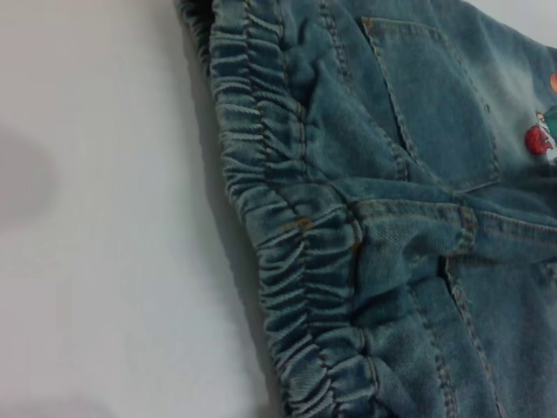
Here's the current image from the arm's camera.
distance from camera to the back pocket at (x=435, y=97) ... 37 centimeters
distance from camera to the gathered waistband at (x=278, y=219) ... 23 centimeters
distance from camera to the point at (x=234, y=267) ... 24 centimeters
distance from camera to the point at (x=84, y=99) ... 22 centimeters
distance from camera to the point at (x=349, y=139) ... 28 centimeters
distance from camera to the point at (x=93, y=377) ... 19 centimeters
